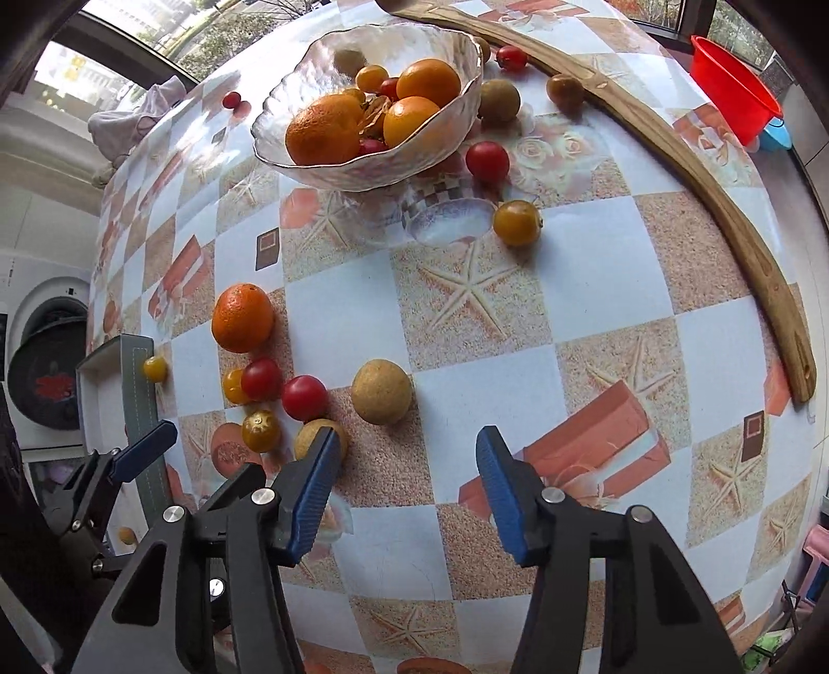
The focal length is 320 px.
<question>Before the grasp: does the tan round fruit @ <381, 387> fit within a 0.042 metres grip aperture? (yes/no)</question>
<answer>yes</answer>
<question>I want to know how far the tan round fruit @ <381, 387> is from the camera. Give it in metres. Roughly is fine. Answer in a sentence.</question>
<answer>The camera is separated from the tan round fruit @ <381, 387> by 0.13 metres.</answer>
